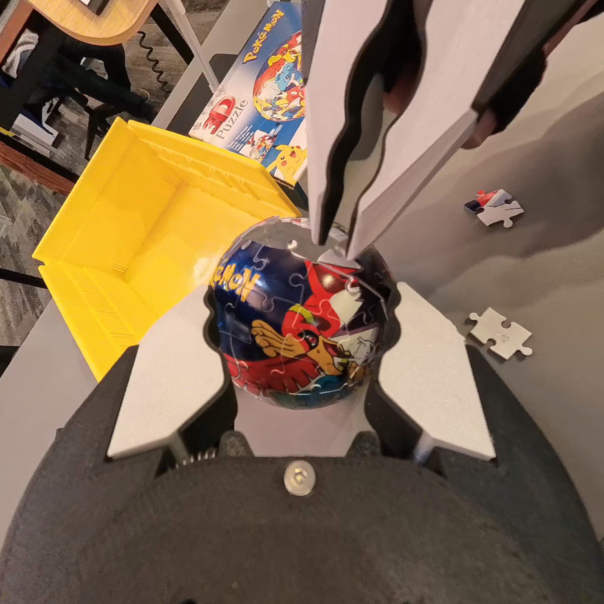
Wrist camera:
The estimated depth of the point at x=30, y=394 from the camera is 45.9 centimetres.
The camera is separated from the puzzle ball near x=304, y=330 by 11.9 centimetres.
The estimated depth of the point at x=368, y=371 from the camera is 14.0 centimetres.
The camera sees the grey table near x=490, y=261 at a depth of 20.0 centimetres.
